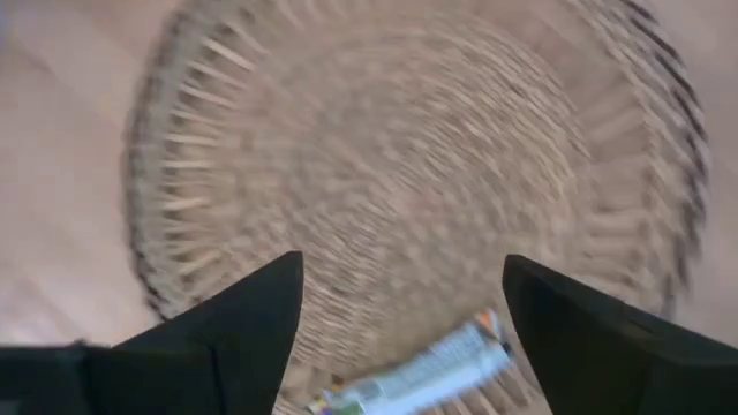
* **the woven mat at [403, 173] z distance from camera (cm):** 23
* **pixel [712, 331] depth (cm):** 21
* **pixel [245, 174] camera distance (cm):** 24
